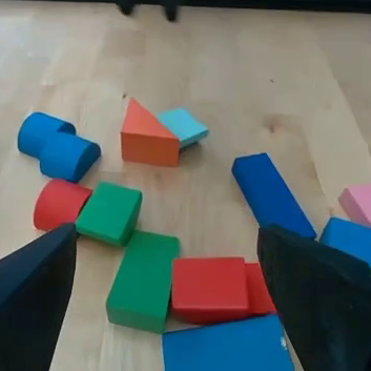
the green block at (x=143, y=279) horizontal offset from tool tip	6 mm left
wrist frame vert delta from the gripper's centerline to the green block at (x=143, y=279)	52 mm down
fingers to the green block at (x=143, y=279) forward along the gripper's pointing direction	56 mm
